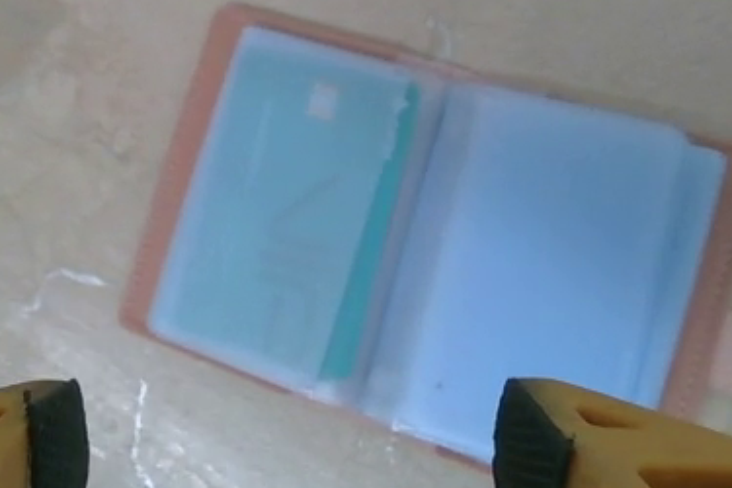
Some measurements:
Prompt: In this image, is the card holder at (391, 231) narrower than 50 millimeters?
(1) No
(2) Yes
Response: 1

Prompt: In the real world, how long is the card holder at (391, 231)?
(1) 375 millimeters
(2) 246 millimeters
(3) 162 millimeters
(4) 106 millimeters
Response: 3

